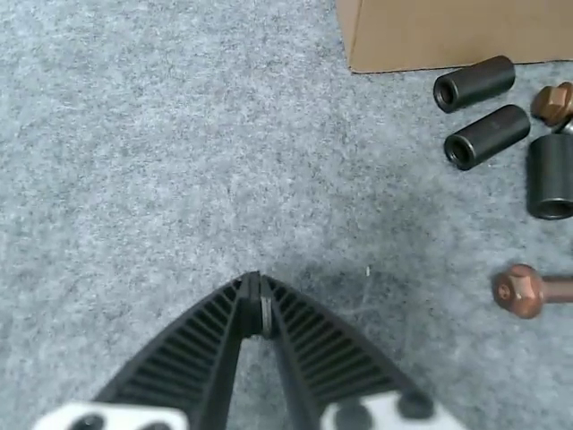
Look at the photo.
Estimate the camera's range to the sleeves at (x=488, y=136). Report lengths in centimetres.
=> About 17.9 centimetres.
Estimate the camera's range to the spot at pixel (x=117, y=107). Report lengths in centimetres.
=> About 20.7 centimetres.
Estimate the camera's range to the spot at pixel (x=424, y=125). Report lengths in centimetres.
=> About 20.0 centimetres.
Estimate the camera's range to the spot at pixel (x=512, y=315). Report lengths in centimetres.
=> About 16.1 centimetres.
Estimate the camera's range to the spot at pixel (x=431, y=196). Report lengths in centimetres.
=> About 18.3 centimetres.
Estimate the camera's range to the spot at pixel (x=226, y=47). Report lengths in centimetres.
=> About 22.5 centimetres.
